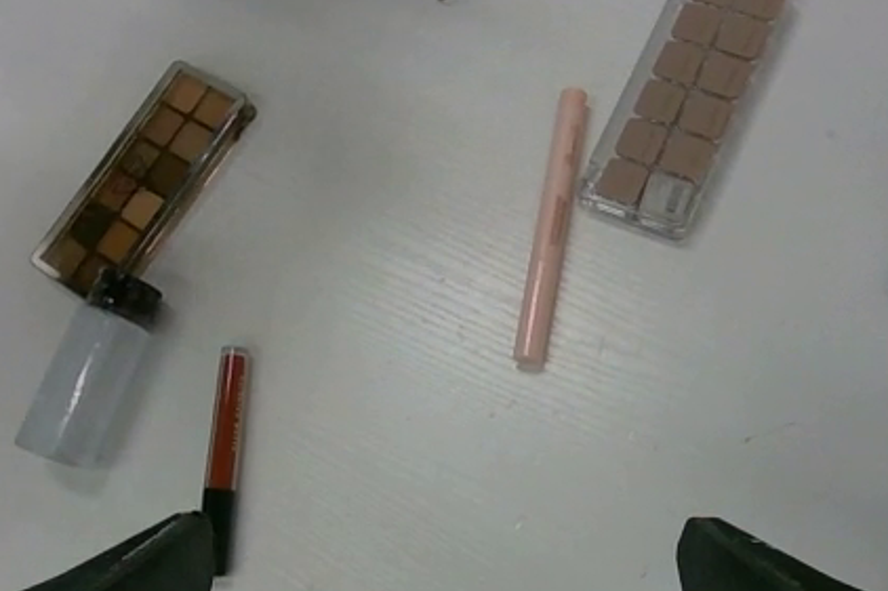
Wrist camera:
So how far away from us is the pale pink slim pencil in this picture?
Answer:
37.3 cm
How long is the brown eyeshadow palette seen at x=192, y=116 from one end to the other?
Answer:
12.8 cm
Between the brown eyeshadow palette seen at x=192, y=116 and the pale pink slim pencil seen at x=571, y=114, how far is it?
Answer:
19.1 cm
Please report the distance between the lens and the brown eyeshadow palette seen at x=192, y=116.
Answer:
41.8 cm
